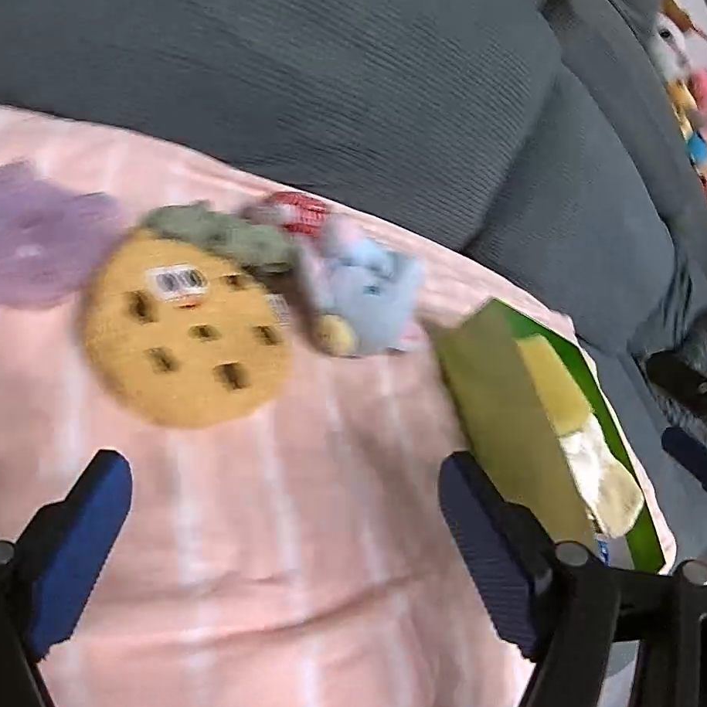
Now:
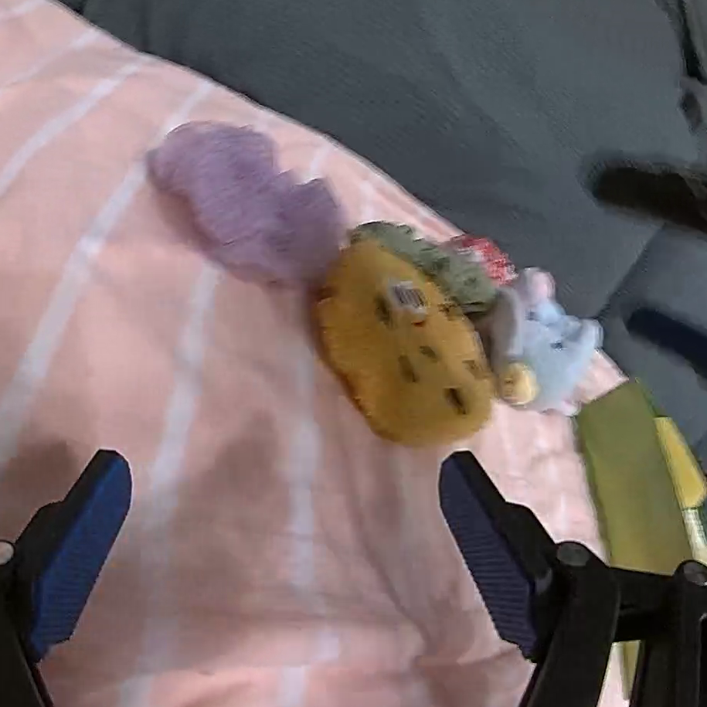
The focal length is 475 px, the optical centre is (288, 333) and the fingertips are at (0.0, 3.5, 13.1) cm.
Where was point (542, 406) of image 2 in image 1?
[377, 350]
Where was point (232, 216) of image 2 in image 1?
out of view
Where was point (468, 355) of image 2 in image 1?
[261, 321]
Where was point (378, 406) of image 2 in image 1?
[141, 400]
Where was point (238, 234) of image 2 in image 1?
out of view
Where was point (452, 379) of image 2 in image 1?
[229, 354]
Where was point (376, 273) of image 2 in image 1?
[140, 267]
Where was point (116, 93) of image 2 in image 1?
out of view
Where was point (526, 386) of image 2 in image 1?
[343, 337]
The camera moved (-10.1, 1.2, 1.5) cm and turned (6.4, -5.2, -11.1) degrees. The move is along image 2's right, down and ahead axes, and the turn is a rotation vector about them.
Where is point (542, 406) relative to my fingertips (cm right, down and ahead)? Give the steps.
Match in image 1: (377, 350)
Lens distortion: too large to triangulate
Estimated depth ≈ 31.2 cm
Right of the camera ≈ 18.8 cm
Down from the camera ≈ 5.5 cm
Offset = (right, down, depth) - fingertips = (18.8, 5.5, 31.2) - (0.0, 3.5, 13.1) = (18.8, 2.0, 18.1) cm
Between the fingers? no
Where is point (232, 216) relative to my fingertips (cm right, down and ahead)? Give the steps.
Match in image 1: out of view, so can't triangulate
Estimated depth ≈ 20.5 cm
Right of the camera = (x - centre x) · depth / focal length = (232 - 288) · 20.5 / 475 = -2.4 cm
Down from the camera = (y - centre y) · depth / focal length = (216 - 333) · 20.5 / 475 = -5.0 cm
Offset = (right, down, depth) - fingertips = (-2.4, -5.0, 20.5) - (0.0, 3.5, 13.1) = (-2.4, -8.5, 7.4) cm
Between the fingers? no
